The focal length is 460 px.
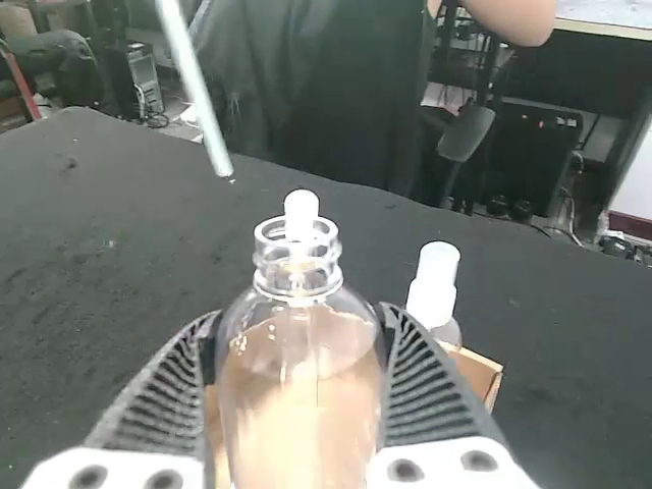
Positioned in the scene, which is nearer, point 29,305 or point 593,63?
point 29,305

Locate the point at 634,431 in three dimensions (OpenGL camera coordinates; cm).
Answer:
(19.6, -12.0, -28.6)

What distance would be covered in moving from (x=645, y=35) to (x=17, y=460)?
1663 millimetres

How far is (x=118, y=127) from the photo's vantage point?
1.864 feet

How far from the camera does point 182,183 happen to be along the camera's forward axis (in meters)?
0.479

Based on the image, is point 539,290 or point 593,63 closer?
point 539,290

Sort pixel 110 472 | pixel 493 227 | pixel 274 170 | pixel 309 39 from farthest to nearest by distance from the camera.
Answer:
pixel 309 39
pixel 274 170
pixel 493 227
pixel 110 472

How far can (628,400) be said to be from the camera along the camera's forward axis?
0.301 metres

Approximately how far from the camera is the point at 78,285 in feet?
1.213

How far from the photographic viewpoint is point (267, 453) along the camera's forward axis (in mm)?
113

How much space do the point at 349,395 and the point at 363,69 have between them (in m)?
0.627

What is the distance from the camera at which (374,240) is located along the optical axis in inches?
16.30

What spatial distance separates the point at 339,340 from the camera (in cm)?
11.2

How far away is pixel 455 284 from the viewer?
0.377 m

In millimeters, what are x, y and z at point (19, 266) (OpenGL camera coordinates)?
(-250, -23, -386)

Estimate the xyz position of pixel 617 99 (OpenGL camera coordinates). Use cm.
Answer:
(100.2, 47.0, -154.9)

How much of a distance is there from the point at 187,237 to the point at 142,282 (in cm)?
6.1

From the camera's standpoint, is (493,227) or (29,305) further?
(493,227)

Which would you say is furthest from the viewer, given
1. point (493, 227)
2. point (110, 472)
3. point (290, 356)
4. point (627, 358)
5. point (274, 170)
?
point (274, 170)

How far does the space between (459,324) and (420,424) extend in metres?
0.274

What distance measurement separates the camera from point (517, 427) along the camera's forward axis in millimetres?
288

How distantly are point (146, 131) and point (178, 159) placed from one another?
0.084m

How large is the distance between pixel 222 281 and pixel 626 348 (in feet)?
1.002
